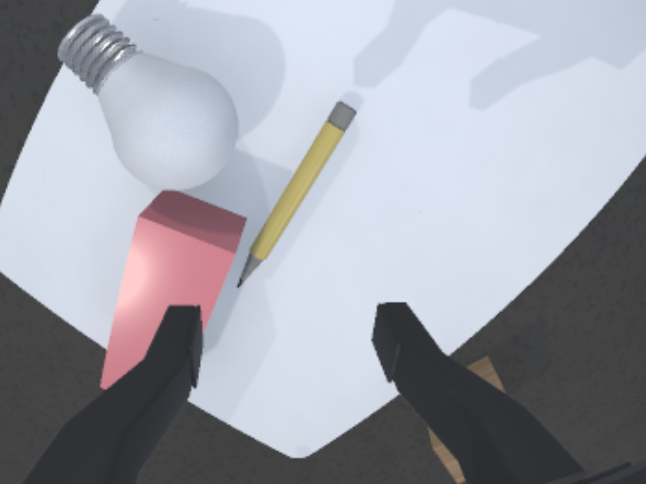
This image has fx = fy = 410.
Camera distance of pixel (370, 34)? I'd estimate 16.2 cm.
Estimate how far from the lens the pen at (299, 186) is. 17.9 cm from the camera.
What distance is the block at (169, 271) from the camera at? Close to 16.1 cm.
Quick one: depth of the bulb at (153, 108)? The camera is 12.5 cm from the bulb at (153, 108).
30 cm: is pixel (342, 15) farther than that from the camera? no
If I'm looking through this camera, how far away is pixel (439, 206)? Close to 19.6 cm.
